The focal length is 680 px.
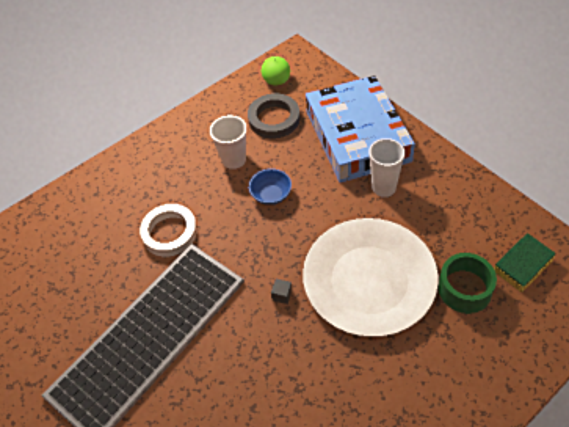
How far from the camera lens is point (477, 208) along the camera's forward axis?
4.279 ft

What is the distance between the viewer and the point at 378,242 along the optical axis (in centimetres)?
126.6

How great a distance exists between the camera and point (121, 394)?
1.123 metres

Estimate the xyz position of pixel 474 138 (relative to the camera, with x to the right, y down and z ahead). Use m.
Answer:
(0.688, -0.269, 2.413)

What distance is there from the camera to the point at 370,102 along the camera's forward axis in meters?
1.406

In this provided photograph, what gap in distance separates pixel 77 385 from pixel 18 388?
0.106 meters

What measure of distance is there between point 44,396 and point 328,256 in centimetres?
53.1

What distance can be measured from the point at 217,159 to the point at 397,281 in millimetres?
463

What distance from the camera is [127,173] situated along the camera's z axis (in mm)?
1415

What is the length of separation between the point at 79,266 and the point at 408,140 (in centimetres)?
68.0

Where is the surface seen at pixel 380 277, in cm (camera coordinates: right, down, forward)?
(17.4, 11.4, 122.8)

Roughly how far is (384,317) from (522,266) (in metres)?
0.263

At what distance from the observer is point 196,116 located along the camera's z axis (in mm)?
1497

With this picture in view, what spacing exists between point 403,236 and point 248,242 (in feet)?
0.960

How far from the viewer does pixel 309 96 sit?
142.9 cm

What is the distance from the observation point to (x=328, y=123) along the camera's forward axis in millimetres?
1380

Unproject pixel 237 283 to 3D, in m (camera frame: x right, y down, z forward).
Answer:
(-0.083, 0.124, 1.230)

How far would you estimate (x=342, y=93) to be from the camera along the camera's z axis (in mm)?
1428
